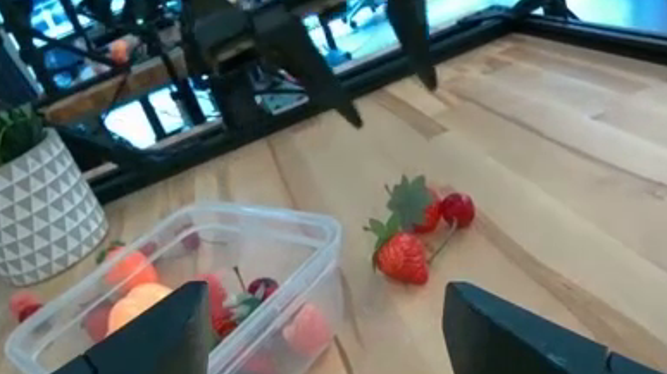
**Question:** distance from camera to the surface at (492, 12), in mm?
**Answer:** Somewhere near 780 millimeters.

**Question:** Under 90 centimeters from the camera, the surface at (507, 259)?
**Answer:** yep

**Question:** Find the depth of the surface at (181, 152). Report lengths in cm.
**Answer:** It's about 71.2 centimeters away.

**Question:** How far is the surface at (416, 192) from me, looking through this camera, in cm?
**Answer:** Roughly 41.4 centimeters from the viewpoint.

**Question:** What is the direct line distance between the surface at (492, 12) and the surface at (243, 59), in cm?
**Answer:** Around 53.7 centimeters, point to point.

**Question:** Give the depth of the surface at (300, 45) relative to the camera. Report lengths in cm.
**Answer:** 33.4 centimeters from the camera.

